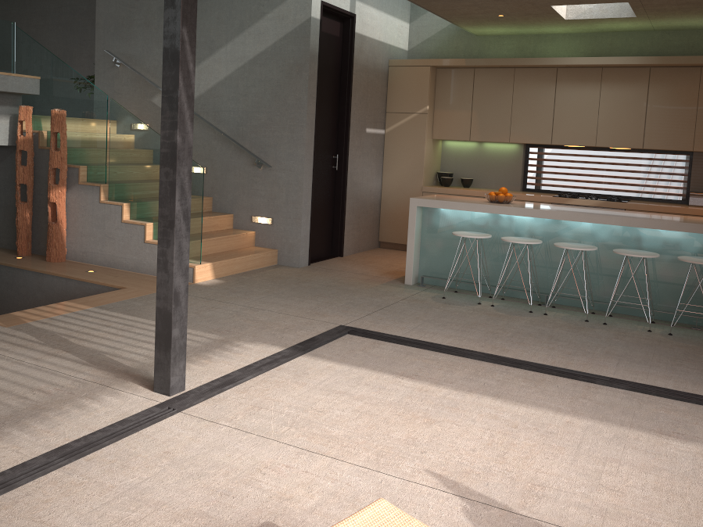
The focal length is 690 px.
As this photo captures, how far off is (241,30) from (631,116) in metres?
4.67

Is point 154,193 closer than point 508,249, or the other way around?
point 508,249

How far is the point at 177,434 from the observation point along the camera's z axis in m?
3.42

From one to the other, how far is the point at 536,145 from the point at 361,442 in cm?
661

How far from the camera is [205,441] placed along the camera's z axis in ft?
11.0

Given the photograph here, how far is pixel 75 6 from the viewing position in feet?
41.2

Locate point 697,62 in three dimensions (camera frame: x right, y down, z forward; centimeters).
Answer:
(379, -219, 747)

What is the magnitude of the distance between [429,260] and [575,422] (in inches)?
138

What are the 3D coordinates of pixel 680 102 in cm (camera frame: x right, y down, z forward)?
(374, -183, 780)

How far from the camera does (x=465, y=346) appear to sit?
16.7 ft

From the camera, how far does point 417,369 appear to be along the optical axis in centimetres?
459

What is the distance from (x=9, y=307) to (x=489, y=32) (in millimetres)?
6578

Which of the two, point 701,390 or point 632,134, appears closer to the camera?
point 701,390

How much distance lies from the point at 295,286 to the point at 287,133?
1.88 m

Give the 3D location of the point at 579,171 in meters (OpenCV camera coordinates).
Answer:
(2.96, -1.19, 8.93)

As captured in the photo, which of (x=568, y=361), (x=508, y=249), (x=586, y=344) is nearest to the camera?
(x=568, y=361)

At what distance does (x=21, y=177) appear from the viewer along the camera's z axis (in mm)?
7383

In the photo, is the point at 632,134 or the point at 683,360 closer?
the point at 683,360

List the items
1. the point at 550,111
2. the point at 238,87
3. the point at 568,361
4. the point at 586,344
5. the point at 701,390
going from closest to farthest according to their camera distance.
the point at 701,390 → the point at 568,361 → the point at 586,344 → the point at 238,87 → the point at 550,111

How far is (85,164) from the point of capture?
24.0ft

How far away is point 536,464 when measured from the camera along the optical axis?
131 inches

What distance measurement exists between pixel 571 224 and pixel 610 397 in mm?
2570

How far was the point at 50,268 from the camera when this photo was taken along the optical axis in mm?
6990
